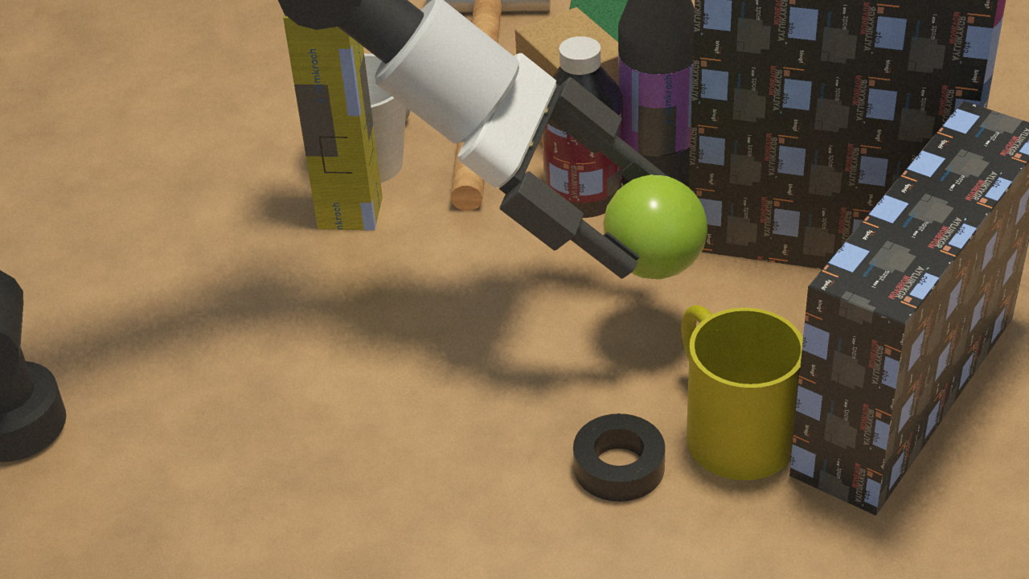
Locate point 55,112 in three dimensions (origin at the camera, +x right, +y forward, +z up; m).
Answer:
(-0.390, 1.398, 0.151)

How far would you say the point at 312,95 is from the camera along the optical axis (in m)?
1.180

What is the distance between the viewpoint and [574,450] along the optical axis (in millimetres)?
1058

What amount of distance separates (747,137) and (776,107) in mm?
34

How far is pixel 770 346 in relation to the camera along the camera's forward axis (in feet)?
3.494

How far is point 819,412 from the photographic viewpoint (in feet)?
3.297

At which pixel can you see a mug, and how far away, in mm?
(736, 412), 1017 mm

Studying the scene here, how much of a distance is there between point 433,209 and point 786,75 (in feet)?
1.024

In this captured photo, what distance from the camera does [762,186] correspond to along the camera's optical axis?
1.168 metres

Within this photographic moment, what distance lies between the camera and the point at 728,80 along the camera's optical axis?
3.663 ft

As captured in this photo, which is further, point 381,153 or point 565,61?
point 381,153

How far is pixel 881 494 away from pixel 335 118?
1.538 feet

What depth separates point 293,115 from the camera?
1.379m

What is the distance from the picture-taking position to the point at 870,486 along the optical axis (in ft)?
3.336

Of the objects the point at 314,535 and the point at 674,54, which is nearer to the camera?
the point at 314,535

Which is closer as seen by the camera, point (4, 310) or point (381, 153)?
point (4, 310)

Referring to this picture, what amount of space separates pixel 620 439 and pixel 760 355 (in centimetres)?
10.6

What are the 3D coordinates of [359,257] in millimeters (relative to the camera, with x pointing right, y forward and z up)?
(-116, 1239, 24)
